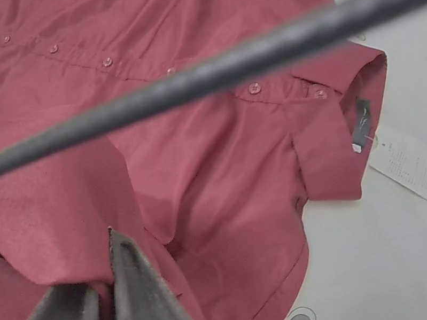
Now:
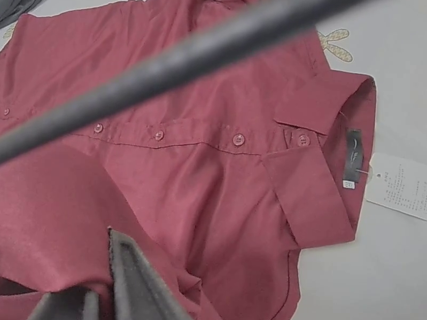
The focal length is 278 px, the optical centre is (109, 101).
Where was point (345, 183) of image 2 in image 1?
[353, 146]
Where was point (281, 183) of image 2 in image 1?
[298, 131]
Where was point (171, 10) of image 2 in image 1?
out of view
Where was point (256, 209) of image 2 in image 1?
[270, 154]
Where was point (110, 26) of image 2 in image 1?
out of view
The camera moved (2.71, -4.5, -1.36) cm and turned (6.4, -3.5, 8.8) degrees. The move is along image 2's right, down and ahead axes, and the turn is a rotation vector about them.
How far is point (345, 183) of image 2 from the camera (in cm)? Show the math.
In image 1: (353, 146)
Lens distortion: too large to triangulate
Depth ≈ 19.2 cm
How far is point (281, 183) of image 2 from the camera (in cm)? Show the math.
In image 1: (298, 131)
Lens distortion: too large to triangulate
Depth ≈ 19.5 cm
